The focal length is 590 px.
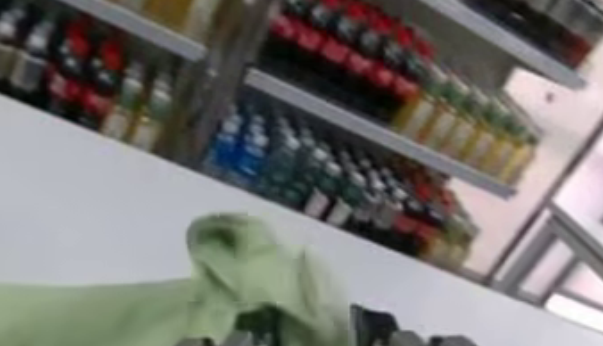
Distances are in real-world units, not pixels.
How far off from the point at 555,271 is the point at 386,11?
5.530 ft

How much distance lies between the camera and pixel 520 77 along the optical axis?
190.1cm

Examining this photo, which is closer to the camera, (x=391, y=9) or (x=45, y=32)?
(x=45, y=32)

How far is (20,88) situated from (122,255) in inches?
40.33

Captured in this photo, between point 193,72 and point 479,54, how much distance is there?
3.202ft

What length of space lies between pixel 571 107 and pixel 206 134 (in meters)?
1.136

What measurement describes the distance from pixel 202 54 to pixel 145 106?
0.193 meters

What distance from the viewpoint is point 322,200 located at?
1559 mm

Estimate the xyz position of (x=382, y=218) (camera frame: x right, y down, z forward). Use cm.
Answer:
(22.0, 12.5, 162.6)

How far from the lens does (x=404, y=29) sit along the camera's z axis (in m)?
1.512

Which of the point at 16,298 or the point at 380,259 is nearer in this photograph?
the point at 16,298

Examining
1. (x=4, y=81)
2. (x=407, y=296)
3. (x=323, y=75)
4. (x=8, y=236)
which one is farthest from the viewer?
(x=323, y=75)

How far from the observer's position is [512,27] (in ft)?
5.098

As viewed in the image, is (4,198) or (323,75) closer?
(4,198)

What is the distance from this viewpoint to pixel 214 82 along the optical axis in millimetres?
1251

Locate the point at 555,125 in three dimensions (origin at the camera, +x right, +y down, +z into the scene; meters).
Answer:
(0.770, -0.143, 1.820)

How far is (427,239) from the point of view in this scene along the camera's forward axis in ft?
5.578

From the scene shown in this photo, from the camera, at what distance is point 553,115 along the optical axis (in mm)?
1811

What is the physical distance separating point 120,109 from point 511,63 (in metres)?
1.244

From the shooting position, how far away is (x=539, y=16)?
1.549 metres

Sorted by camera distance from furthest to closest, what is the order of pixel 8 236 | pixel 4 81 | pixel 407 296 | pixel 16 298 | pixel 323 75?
1. pixel 323 75
2. pixel 4 81
3. pixel 407 296
4. pixel 8 236
5. pixel 16 298

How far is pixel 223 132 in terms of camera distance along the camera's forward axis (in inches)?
56.77

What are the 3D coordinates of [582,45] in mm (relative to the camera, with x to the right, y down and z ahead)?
(752, -341, 1611)
